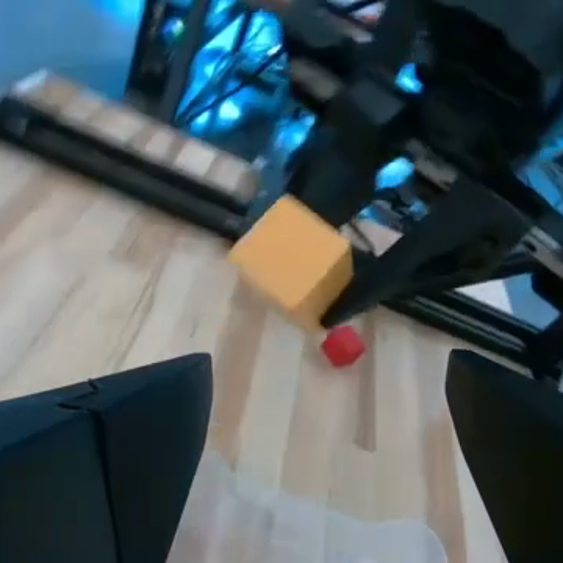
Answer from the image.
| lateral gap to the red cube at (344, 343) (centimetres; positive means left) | -5.2 |
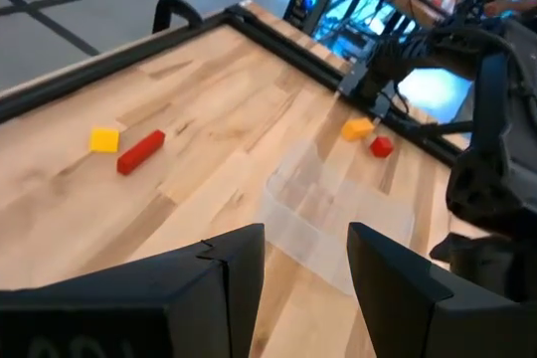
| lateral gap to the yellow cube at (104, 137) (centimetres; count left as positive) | 23.2 |
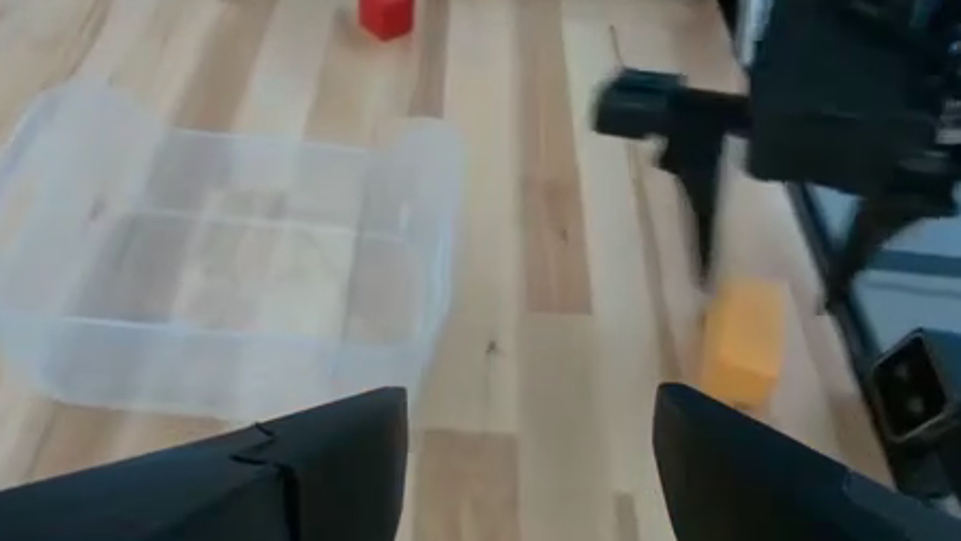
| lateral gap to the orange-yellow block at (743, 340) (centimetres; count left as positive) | -12.7 |
